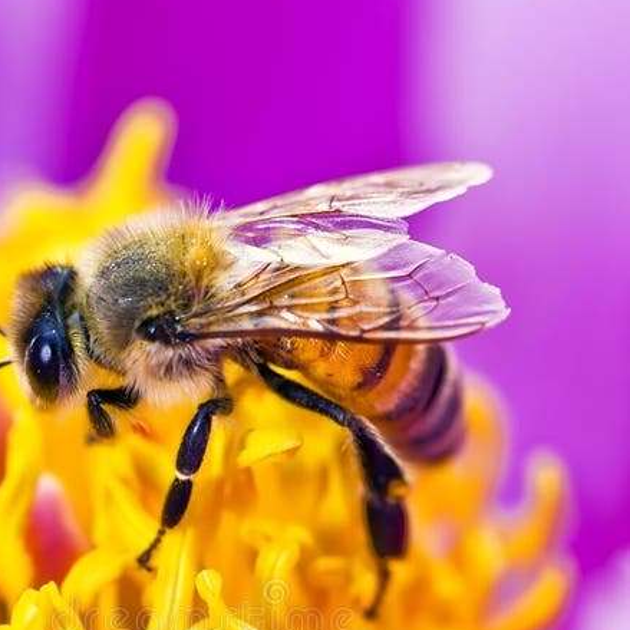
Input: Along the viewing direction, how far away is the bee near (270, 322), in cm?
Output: 7.6
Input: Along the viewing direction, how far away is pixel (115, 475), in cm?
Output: 8.3
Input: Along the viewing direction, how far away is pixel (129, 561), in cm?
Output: 8.1
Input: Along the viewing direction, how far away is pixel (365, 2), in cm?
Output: 10.2
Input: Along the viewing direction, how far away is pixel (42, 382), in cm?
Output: 8.0
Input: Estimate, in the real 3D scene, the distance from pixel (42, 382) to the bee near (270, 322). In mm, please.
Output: 7
